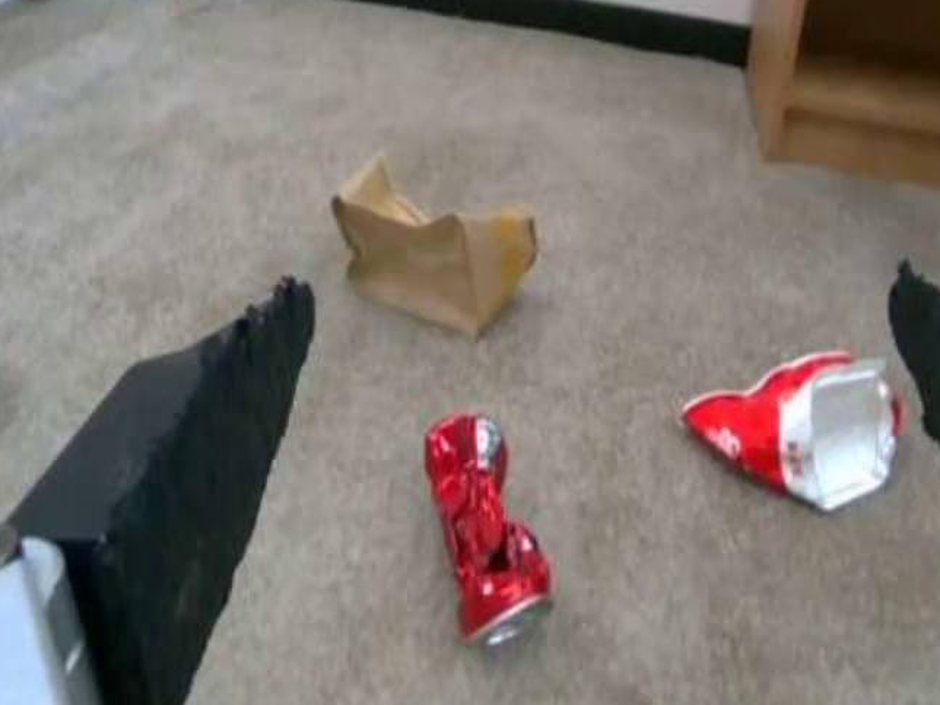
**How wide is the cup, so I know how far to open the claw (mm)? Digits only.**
127

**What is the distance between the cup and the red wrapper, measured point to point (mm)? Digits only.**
235

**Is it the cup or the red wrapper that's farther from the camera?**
cup

